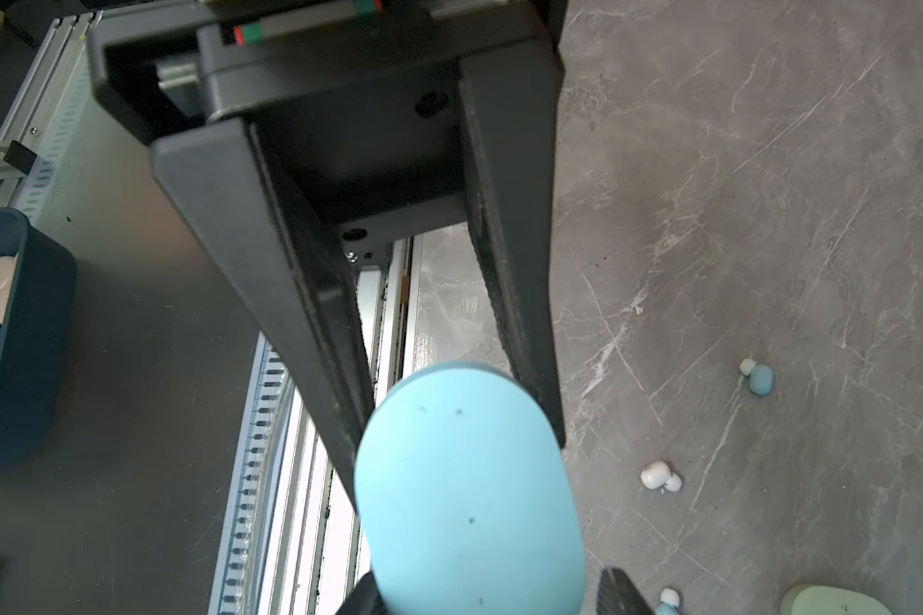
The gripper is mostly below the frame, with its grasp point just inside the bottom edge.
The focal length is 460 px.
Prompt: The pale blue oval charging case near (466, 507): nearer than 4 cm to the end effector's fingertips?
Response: Yep

